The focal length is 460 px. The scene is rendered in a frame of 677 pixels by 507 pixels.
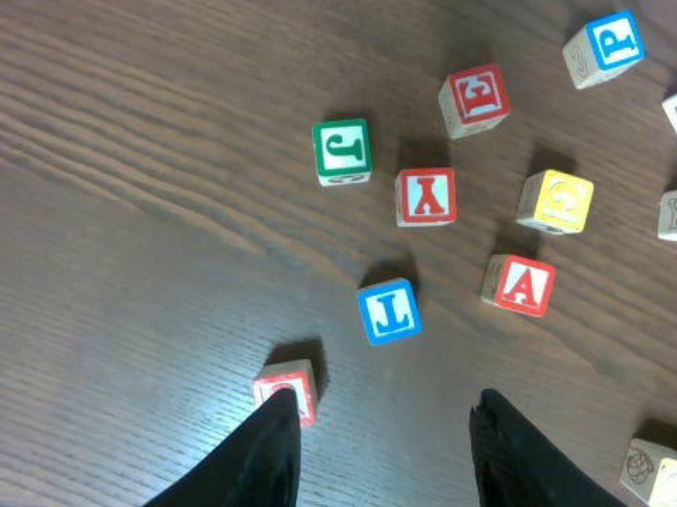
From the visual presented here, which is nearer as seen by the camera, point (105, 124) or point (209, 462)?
point (209, 462)

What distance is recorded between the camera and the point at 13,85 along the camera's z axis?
287 millimetres

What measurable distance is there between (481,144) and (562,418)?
182 mm

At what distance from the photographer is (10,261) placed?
0.938ft

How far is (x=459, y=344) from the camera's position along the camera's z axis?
0.919ft

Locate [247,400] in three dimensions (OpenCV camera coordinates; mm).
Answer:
(-54, 89, 282)

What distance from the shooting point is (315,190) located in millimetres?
283

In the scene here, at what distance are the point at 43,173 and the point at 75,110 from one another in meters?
0.042

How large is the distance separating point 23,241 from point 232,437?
271 millimetres

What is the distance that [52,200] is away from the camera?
28.6cm

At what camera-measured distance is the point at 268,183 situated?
28.4 centimetres

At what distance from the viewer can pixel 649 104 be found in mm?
279

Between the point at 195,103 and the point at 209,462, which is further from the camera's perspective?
the point at 195,103

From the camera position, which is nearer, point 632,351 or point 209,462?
point 209,462

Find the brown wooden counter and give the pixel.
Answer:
[96, 211]

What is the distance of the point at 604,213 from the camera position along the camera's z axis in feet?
0.915

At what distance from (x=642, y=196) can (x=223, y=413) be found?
29.7 centimetres

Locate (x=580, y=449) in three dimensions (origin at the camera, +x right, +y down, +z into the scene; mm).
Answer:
(155, 126, 278)
